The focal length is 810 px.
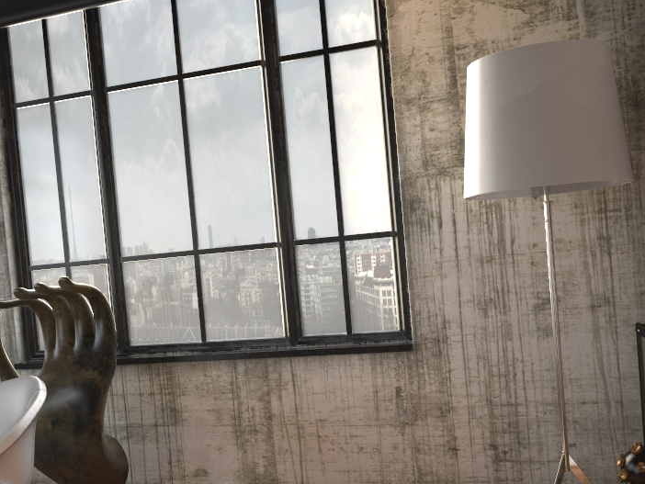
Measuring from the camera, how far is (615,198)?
4108 millimetres

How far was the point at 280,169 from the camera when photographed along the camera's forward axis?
4.64 meters

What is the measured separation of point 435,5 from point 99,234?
2.37 metres

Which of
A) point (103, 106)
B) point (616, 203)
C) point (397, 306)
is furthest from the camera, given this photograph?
point (103, 106)

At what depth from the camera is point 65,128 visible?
5036 mm

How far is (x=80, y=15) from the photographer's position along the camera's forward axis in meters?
5.00

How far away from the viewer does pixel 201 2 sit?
4.79m

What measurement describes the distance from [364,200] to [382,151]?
0.94 ft

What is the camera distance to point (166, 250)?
4855mm

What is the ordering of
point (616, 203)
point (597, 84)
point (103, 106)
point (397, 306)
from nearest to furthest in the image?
1. point (597, 84)
2. point (616, 203)
3. point (397, 306)
4. point (103, 106)

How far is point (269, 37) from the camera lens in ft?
15.3

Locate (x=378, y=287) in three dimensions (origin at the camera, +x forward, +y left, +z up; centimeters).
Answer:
(452, -30, -26)

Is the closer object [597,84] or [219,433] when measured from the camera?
[597,84]

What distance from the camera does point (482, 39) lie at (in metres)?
4.27

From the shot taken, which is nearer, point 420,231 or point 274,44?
point 420,231

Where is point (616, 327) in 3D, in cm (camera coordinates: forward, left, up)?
(410, -144, -42)

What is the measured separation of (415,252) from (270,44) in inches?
56.5

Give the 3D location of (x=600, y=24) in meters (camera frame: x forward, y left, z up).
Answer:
(4.13, -1.34, 1.05)

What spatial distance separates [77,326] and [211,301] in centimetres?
81

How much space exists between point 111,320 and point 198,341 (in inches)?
25.8

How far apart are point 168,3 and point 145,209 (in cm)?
122

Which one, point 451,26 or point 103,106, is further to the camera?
point 103,106

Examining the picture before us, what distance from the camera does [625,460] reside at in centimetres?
322
